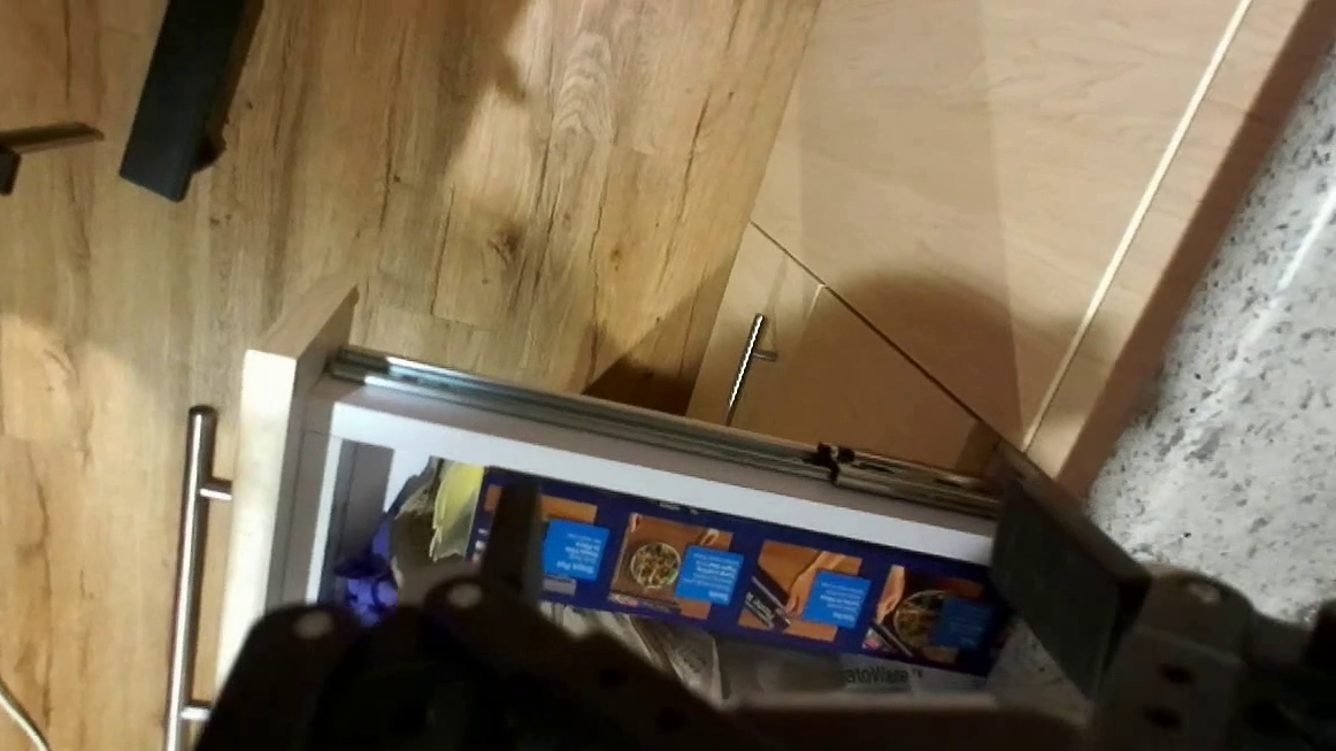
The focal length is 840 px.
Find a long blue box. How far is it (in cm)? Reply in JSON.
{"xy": [692, 569], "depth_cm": 39.3}
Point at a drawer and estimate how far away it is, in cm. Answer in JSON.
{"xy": [255, 483], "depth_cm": 33.1}
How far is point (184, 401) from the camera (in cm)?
117.5
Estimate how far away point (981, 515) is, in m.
0.424
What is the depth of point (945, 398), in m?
0.506
